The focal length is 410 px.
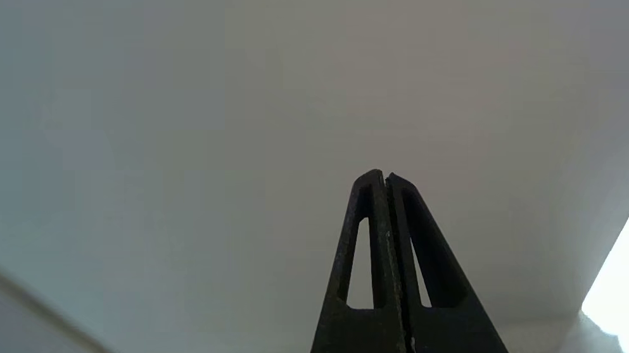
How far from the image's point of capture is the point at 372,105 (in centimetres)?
42.9

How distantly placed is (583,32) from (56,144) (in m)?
0.546

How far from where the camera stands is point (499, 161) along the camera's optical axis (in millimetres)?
487

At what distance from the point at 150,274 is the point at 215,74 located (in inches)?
14.68

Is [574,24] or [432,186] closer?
[574,24]

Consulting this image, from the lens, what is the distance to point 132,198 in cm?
51.6

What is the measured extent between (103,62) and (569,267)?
0.727 meters

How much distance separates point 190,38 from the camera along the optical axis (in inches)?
14.87

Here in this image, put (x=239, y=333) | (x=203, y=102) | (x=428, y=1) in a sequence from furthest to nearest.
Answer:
(x=239, y=333)
(x=203, y=102)
(x=428, y=1)

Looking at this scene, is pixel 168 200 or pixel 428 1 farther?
pixel 168 200

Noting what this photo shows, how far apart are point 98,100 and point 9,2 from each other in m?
0.099

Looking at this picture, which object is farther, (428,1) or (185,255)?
(185,255)

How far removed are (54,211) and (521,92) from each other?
568mm

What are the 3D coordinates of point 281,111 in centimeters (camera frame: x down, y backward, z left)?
(-6.7, -43.2, 3.4)

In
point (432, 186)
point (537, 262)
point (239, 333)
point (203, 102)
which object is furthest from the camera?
point (239, 333)

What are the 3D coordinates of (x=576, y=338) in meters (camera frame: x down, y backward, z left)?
(0.331, -0.773, -0.534)

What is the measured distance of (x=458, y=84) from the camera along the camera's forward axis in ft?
1.353

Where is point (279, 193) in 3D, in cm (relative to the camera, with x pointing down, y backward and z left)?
(2.3, -51.7, 4.4)

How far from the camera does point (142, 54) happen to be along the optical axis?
388 mm

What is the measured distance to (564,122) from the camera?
44.7cm

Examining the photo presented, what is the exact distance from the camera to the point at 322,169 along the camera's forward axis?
19.25 inches

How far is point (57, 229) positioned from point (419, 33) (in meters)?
0.507

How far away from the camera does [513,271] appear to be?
65.5 centimetres
